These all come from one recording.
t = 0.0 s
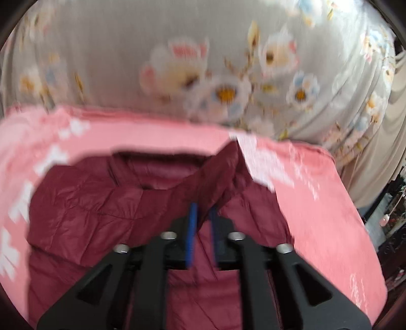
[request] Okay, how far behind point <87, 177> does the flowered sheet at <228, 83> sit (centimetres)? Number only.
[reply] 16.1
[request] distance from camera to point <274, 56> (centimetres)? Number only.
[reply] 36.7
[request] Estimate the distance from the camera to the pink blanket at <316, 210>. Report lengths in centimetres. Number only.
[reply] 37.7
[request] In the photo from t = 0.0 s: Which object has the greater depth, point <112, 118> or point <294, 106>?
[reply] point <294, 106>
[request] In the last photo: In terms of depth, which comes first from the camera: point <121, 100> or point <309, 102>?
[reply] point <121, 100>
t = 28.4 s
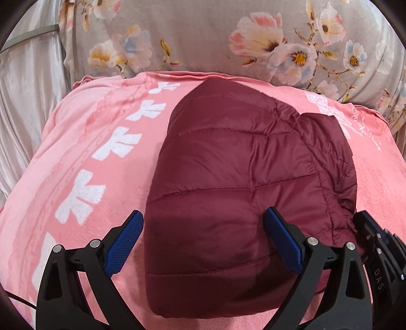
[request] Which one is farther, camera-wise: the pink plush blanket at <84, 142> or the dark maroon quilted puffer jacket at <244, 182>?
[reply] pink plush blanket
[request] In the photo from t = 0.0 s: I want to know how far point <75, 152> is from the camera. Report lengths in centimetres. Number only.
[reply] 31.9
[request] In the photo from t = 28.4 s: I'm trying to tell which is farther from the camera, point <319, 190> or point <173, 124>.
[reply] point <173, 124>
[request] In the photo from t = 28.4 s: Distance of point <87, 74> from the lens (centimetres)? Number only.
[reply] 46.0
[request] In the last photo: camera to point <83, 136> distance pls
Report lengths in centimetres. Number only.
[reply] 34.0
